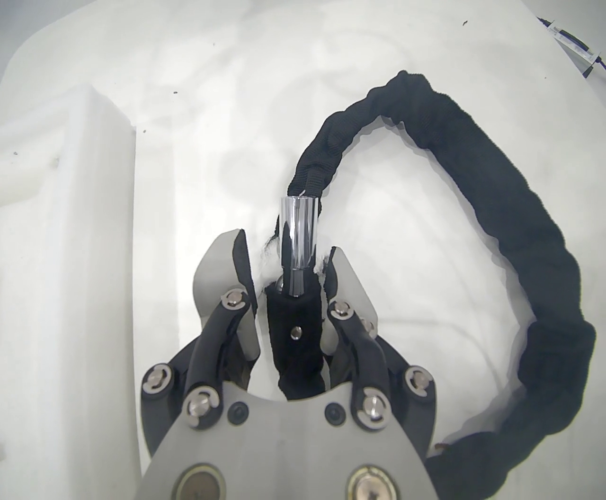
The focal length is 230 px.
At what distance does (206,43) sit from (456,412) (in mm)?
344

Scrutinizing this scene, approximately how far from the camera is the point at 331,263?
0.114 meters

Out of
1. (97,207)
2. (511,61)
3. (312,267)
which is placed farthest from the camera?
(511,61)

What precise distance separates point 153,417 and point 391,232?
5.71 inches

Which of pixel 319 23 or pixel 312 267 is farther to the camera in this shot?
pixel 319 23

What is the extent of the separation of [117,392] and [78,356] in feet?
0.112

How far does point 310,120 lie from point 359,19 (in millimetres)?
118

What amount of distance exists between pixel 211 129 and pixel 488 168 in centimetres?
19.0

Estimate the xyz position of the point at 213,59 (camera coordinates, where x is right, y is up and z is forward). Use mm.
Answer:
(-69, 177, 196)

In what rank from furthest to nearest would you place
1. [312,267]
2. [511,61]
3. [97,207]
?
[511,61] > [97,207] > [312,267]

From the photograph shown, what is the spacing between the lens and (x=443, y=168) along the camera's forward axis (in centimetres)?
14.8

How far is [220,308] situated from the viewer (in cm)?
8.1

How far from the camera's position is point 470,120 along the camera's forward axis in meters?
0.122

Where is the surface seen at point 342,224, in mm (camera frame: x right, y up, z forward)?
(34, 19, 148)

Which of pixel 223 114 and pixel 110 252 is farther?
pixel 223 114

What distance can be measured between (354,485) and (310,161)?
141 mm

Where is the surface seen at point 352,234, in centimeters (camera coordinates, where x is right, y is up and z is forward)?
(4.0, 1.3, 14.6)

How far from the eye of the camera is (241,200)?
161 millimetres

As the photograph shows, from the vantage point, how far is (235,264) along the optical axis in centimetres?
8.8

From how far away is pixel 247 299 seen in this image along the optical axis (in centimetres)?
8.5

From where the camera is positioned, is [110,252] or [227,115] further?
[227,115]

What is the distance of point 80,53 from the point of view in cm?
22.9

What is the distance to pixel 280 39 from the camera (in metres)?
0.191
